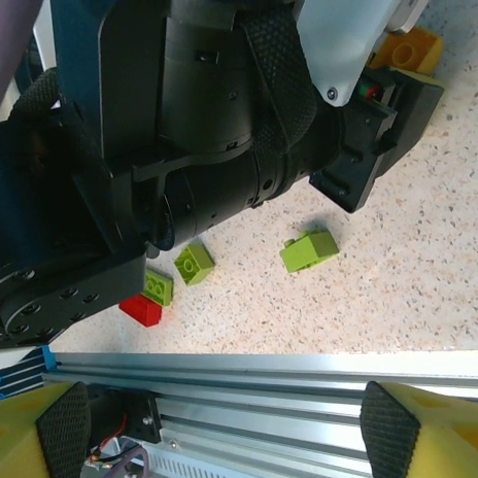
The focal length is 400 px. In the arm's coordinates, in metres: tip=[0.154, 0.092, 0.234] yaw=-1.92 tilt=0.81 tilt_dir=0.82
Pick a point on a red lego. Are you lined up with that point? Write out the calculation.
Red lego: pixel (140, 308)
Going straight down, the gripper lands at: (476, 258)
Gap right in the picture: about -0.344 m
Gap up in the picture: about -0.103 m
Picture right, in the arm's axes = (cos(yaw), sin(yaw)) = (cos(-1.92), sin(-1.92)) = (-0.342, -0.940)
Picture up, in the arm's axes = (-sin(yaw), cos(yaw)) = (0.940, -0.342)
Move = gap right * picture right + gap up * picture up = -0.344 * (-0.342, -0.940) + (-0.103) * (0.940, -0.342) = (0.021, 0.359) m
Goal = tip + move = (0.154, 0.092) + (0.021, 0.359) = (0.175, 0.451) m
Distance to move = sqrt(0.021^2 + 0.359^2) = 0.360 m
Lined up (within 0.02 m)? 0.360 >= 0.02, so no
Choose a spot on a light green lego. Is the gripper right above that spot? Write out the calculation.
Light green lego: pixel (314, 247)
Going straight down, the gripper lands at: (476, 258)
Gap right in the picture: about -0.100 m
Gap up in the picture: about 0.000 m
Picture right, in the arm's axes = (cos(yaw), sin(yaw)) = (cos(-1.92), sin(-1.92)) = (-0.342, -0.940)
Picture up, in the arm's axes = (-sin(yaw), cos(yaw)) = (0.940, -0.342)
Move = gap right * picture right + gap up * picture up = -0.100 * (-0.342, -0.940) + 0.000 * (0.940, -0.342) = (0.034, 0.094) m
Goal = tip + move = (0.154, 0.092) + (0.034, 0.094) = (0.188, 0.186) m
Distance to move = sqrt(0.034^2 + 0.094^2) = 0.100 m
Lined up (within 0.02 m)? 0.100 >= 0.02, so no
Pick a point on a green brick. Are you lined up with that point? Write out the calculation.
Green brick: pixel (159, 285)
Going straight down, the gripper lands at: (476, 258)
Gap right in the picture: about -0.318 m
Gap up in the picture: about -0.072 m
Picture right, in the arm's axes = (cos(yaw), sin(yaw)) = (cos(-1.92), sin(-1.92)) = (-0.342, -0.940)
Picture up, in the arm's axes = (-sin(yaw), cos(yaw)) = (0.940, -0.342)
Move = gap right * picture right + gap up * picture up = -0.318 * (-0.342, -0.940) + (-0.072) * (0.940, -0.342) = (0.041, 0.324) m
Goal = tip + move = (0.154, 0.092) + (0.041, 0.324) = (0.195, 0.416) m
Distance to move = sqrt(0.041^2 + 0.324^2) = 0.327 m
Lined up (within 0.02 m)? 0.327 >= 0.02, so no
